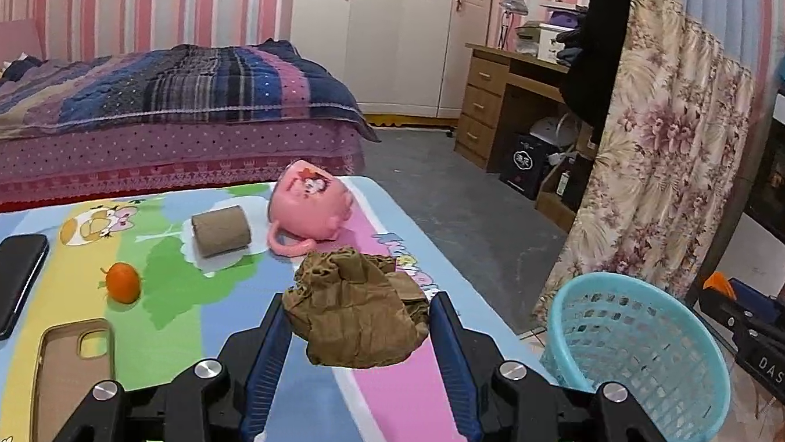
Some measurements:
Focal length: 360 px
If each object's y is its pixel distance from the top edge of the image, which is nearer zero, the tipped pink mug or the crumpled brown paper wad?
Answer:
the tipped pink mug
Which side of the frame, left or right, would you cut away to lose the crumpled brown paper wad while keeping the cardboard roll?
Answer:
right
Relative to the crumpled brown paper wad, does the cardboard roll belong to the background or the foreground of the shot?
Answer:
the background
A puck slides from the empty phone case seen at 75,367 horizontally toward the right border of the image. Will it go over the image's central vertical line?
Answer:
yes
Relative to the crumpled brown paper wad, does the tipped pink mug belong to the foreground or the background of the shot?
Answer:
the background
If this photo were printed across a two-page spread, which page would the cardboard roll be on, left or right?
Answer:
left
